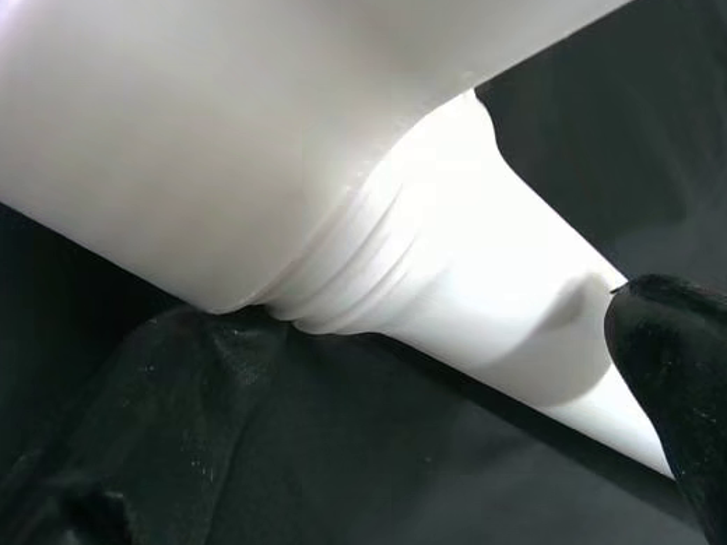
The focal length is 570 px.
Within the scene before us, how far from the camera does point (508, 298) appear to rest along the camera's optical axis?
93 mm

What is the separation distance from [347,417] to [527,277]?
49 millimetres

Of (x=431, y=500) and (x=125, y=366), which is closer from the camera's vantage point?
(x=125, y=366)

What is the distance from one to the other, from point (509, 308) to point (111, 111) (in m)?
0.066

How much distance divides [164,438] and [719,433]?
6.5 centimetres

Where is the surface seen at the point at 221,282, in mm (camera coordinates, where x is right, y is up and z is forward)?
(-17, -1, 71)

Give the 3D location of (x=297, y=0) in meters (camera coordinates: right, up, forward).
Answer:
(-0.006, 0.026, 0.054)

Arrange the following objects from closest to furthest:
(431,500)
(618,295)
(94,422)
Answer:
(94,422)
(618,295)
(431,500)

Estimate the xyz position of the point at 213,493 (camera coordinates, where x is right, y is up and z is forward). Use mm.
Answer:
(-19, -29, 75)

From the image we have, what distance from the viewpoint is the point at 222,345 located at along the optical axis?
0.071 meters

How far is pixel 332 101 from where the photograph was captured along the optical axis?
5.8cm

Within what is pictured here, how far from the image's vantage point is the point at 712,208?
259 millimetres

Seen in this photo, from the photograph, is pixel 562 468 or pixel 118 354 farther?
pixel 562 468

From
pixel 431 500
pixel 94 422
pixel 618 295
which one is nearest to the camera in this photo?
pixel 94 422

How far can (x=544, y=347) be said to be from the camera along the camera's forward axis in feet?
0.339

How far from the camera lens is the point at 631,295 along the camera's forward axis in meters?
0.088

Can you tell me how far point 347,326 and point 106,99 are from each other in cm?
4.3

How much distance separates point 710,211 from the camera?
0.257 meters

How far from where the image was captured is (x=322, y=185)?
0.204ft

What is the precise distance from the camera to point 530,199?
99 mm

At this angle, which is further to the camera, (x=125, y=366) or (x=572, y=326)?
(x=572, y=326)

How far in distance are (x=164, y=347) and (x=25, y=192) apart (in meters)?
0.022

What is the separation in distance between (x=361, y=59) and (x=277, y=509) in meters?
0.083
